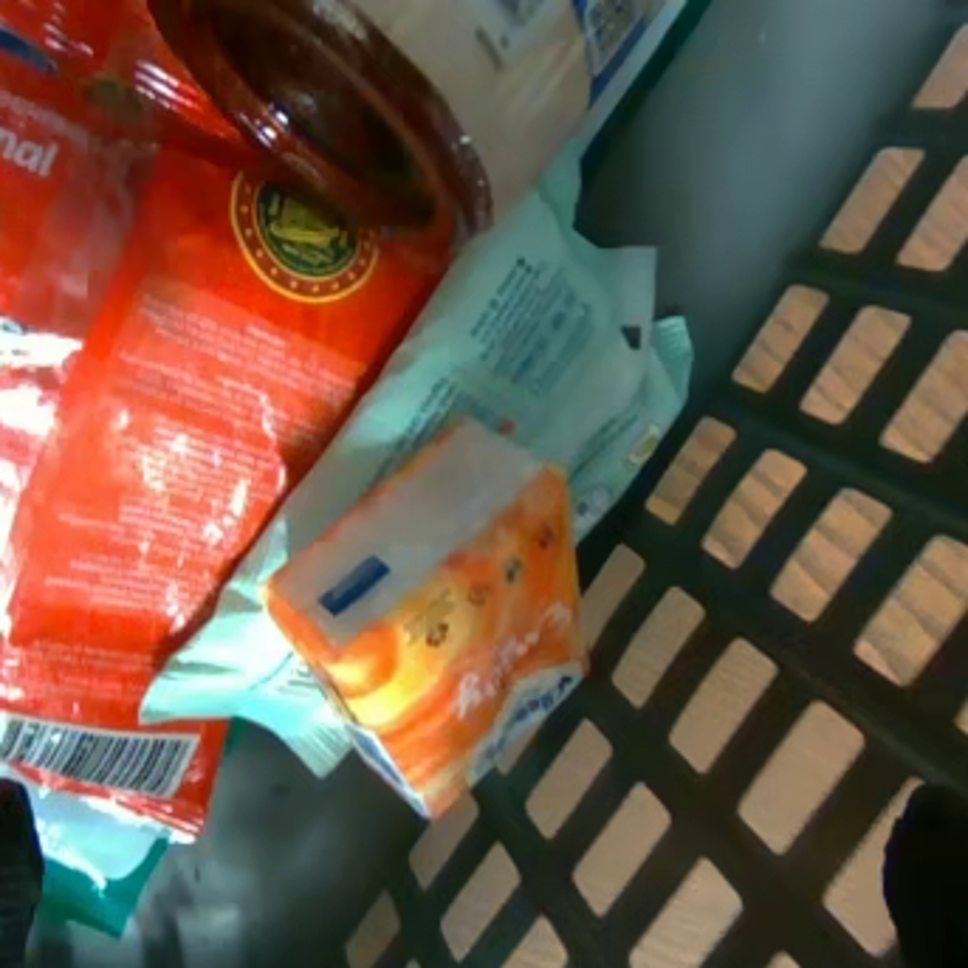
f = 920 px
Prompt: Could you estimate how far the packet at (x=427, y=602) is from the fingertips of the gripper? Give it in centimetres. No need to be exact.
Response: Roughly 6 centimetres.

